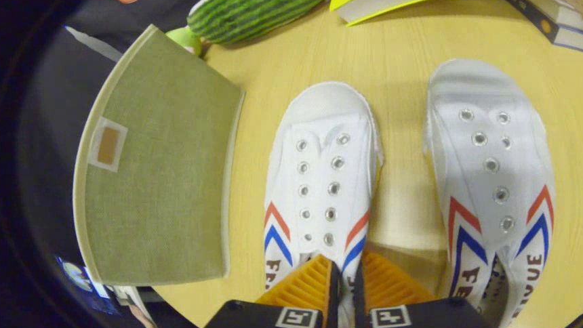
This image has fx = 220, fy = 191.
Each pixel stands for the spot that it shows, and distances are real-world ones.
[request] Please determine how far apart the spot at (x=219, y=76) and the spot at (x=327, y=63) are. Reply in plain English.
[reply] Best guess: 13.1 centimeters.
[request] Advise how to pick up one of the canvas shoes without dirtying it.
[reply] Grip it gently with clean fingers
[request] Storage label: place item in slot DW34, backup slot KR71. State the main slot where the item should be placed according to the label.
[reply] The item should be placed in slot DW34.
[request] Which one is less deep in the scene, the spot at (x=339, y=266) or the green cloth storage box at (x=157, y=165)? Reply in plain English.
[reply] The spot at (x=339, y=266) is closest.
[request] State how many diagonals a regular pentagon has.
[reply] Five diagonals
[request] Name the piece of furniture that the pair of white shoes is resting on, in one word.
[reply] Table
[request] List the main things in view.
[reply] White shoes, green fabric box, striped green object, gripper, table
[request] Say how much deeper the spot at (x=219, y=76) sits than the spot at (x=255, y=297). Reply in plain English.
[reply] Something like 4.9 centimeters.
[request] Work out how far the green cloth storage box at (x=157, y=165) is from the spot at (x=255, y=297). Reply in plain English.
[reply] Approximately 17.8 centimeters.
